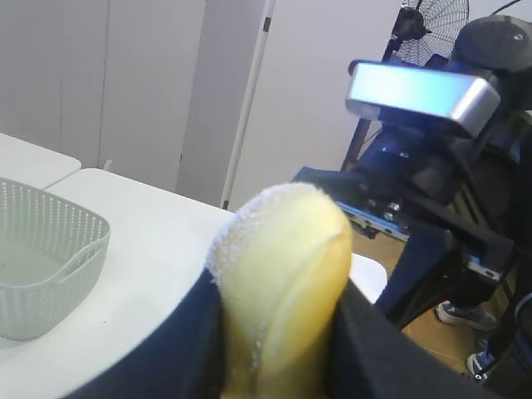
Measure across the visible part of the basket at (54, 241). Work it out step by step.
Physical span ~ 16.4 cm
Opposite edges: (54, 195), (54, 325)
Apparent span = 325 - 195 = 130 px
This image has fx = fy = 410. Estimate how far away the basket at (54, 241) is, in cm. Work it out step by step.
Depth = focal length * physical span / apparent span = 410 * 16.4 / 130 = 51.7 cm
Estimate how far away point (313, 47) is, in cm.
131.7
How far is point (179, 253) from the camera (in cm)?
62.4
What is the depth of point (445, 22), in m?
1.835
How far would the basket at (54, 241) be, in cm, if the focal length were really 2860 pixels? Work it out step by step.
Depth = focal length * physical span / apparent span = 2860 * 16.4 / 130 = 360.8 cm
